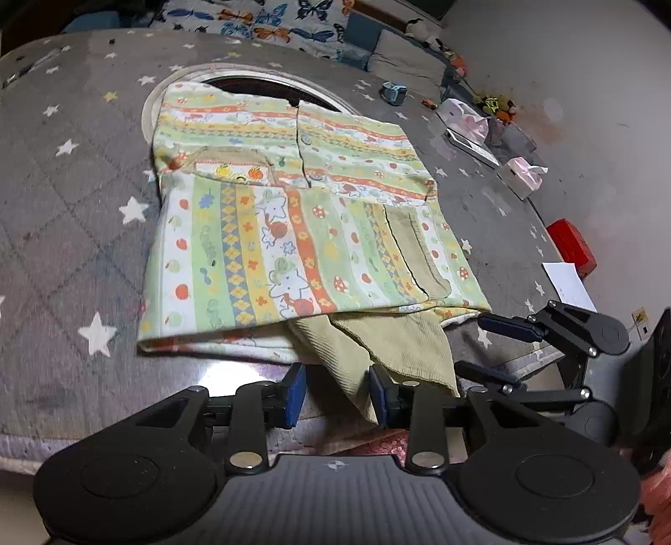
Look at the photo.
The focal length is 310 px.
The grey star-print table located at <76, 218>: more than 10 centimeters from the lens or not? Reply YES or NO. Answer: YES
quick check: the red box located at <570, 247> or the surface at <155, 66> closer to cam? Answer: That's the surface at <155, 66>.
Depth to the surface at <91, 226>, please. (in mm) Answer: It's roughly 163 millimeters from the lens.
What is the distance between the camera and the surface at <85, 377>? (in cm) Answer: Depth: 12.4 centimeters.
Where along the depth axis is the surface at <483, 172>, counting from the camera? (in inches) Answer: It's roughly 21.9 inches from the lens.
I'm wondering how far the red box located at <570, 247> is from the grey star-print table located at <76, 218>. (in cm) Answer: It's about 173.7 centimeters.
